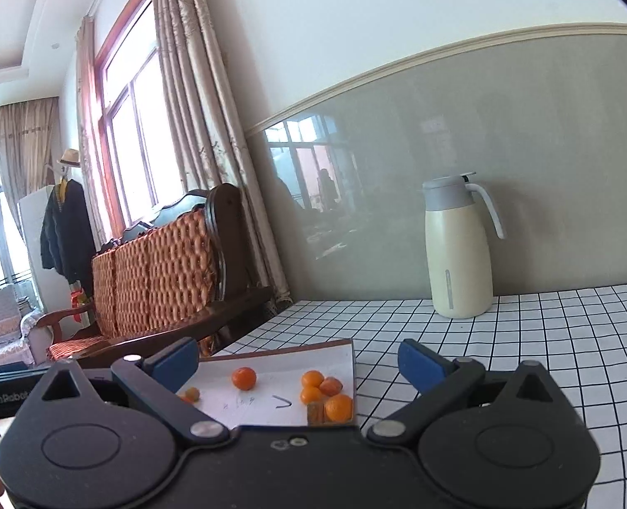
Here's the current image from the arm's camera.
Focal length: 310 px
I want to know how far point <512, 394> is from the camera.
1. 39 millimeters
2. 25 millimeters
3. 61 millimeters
3. 61 millimeters
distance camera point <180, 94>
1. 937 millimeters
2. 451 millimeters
1. 937 millimeters
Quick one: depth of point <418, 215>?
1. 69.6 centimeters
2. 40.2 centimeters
1. 69.6 centimeters
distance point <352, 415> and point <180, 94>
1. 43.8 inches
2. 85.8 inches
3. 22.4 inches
1. 43.8 inches
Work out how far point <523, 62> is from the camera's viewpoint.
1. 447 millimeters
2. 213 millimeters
1. 447 millimeters
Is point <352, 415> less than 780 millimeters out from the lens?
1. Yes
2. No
1. Yes
